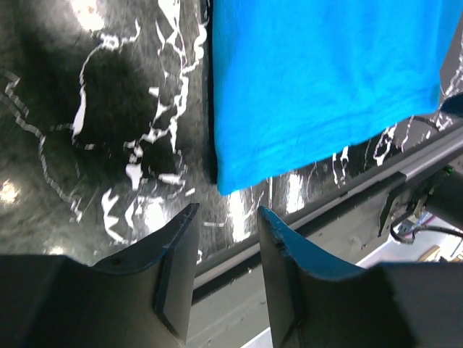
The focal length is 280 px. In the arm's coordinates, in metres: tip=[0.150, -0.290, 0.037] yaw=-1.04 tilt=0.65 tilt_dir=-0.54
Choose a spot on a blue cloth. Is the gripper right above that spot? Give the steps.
Blue cloth: pixel (314, 76)
Spot straight below the gripper: (204, 188)
Gap right in the image ≈ 0.070 m
Gap up in the image ≈ 0.058 m
Image right, in the arm's axes = (cos(yaw), sin(yaw)) = (cos(-1.04), sin(-1.04)) = (0.506, -0.862)
Image up, in the arm's axes = (-sin(yaw), cos(yaw)) = (0.862, 0.506)
Move = gap right × image right + gap up × image up = 0.070 × (0.506, -0.862) + 0.058 × (0.862, 0.506) = (0.085, -0.031) m
Target = tip + move = (0.150, -0.290) + (0.085, -0.031) = (0.235, -0.321) m
Length of the move = √(0.085² + (-0.031)²) = 0.090 m
Lined up (within 0.02 m)? 0.090 ≥ 0.02, so no
